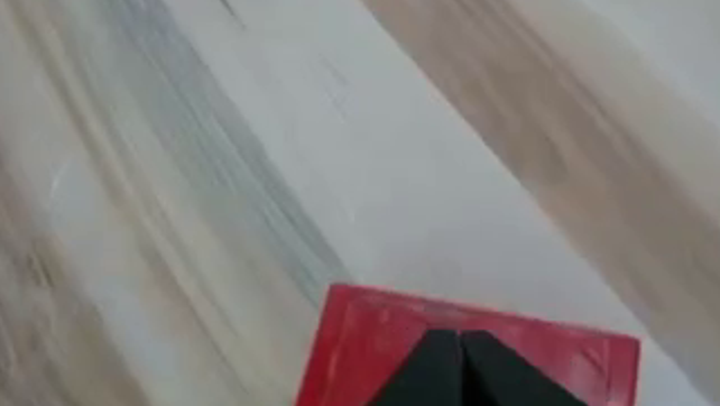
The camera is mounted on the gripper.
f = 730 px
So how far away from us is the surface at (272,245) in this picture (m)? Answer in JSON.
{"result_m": 0.176}
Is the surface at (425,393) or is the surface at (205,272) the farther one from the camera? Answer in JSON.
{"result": "surface at (205,272)"}
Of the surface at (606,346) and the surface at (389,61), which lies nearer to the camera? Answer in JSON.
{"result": "surface at (606,346)"}
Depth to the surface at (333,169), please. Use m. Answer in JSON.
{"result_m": 0.181}
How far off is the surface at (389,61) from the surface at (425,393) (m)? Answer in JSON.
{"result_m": 0.126}
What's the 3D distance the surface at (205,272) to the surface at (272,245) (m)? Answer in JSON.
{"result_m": 0.018}
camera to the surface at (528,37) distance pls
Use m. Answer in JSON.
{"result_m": 0.186}
